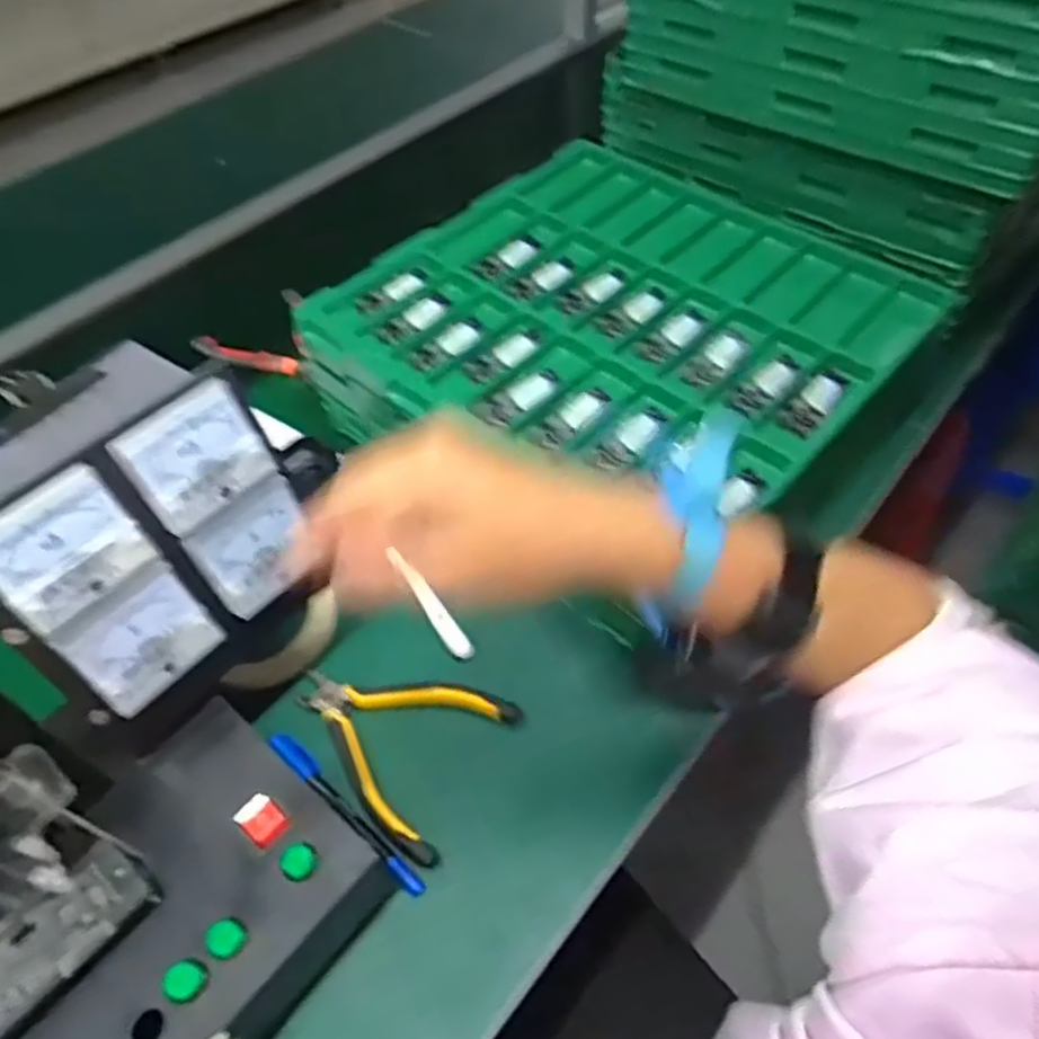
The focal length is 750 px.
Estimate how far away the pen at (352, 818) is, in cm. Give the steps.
Opposite edges: (275, 735), (423, 892)
Real size across the line of sight ≈ 13.4 cm
Size in pixels = √((423 − 275)² + (892 − 735)²) = 216 px
Distance from the camera = focal length × real size ÷ size in pixels = 750 × 13.4 ÷ 216 = 46.5 cm
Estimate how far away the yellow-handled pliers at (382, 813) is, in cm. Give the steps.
Opposite edges: (311, 672), (434, 866)
Real size across the line of sight ≈ 15.0 cm
Size in pixels = √((434 − 311)² + (866 − 672)²) = 230 px
Distance from the camera = focal length × real size ÷ size in pixels = 750 × 15.0 ÷ 230 = 48.9 cm
